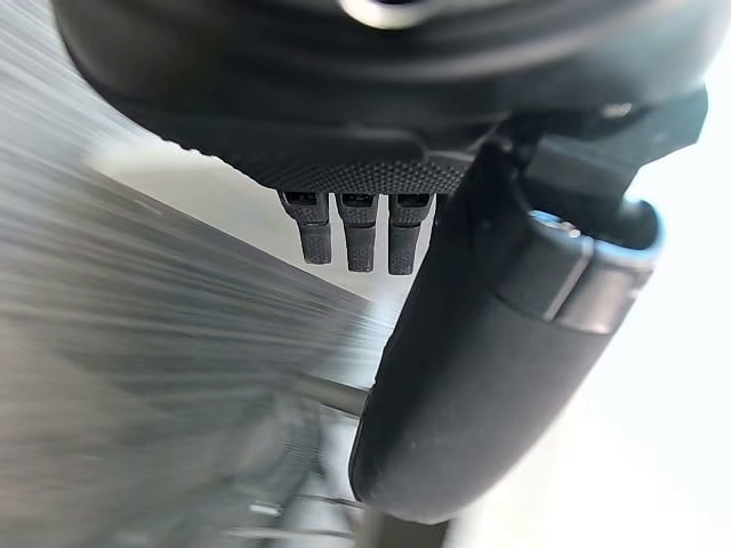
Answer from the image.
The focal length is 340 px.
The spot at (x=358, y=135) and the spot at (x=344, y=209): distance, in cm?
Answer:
8
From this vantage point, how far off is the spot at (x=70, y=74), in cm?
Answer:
54
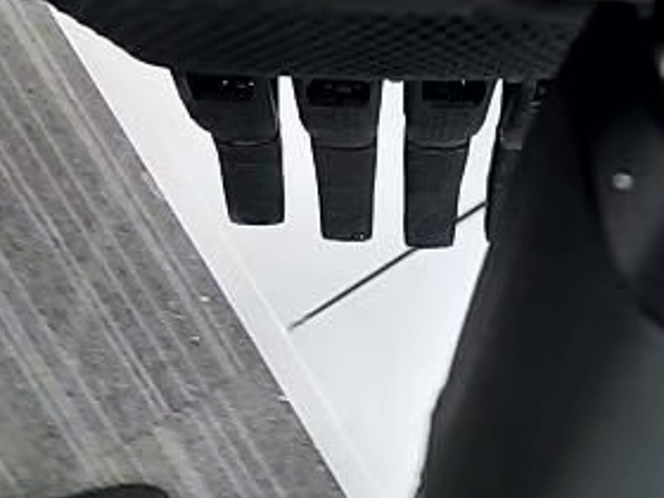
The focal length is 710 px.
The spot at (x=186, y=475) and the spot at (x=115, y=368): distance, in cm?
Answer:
11
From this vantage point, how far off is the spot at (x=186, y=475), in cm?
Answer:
61
